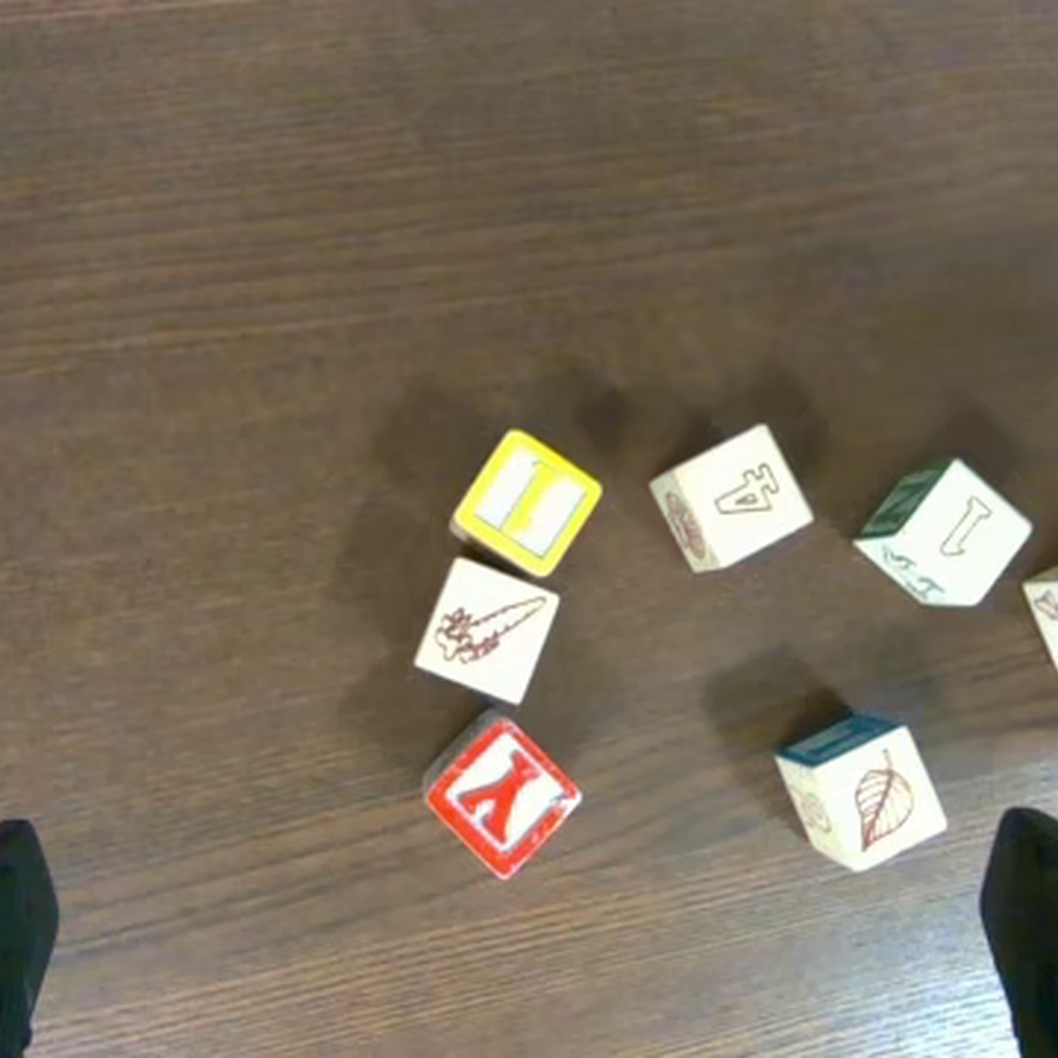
Using the usual image convention with the origin at the top-left corner, which has a greater row index: the yellow-faced cube near [533, 498] or the red-bordered cube near [501, 792]?
The red-bordered cube.
If the image were displayed upside down on a monitor, which of the red drawing near [468, 633] or the red-bordered cube near [501, 792] would a viewer see further down the screen?
The red drawing.
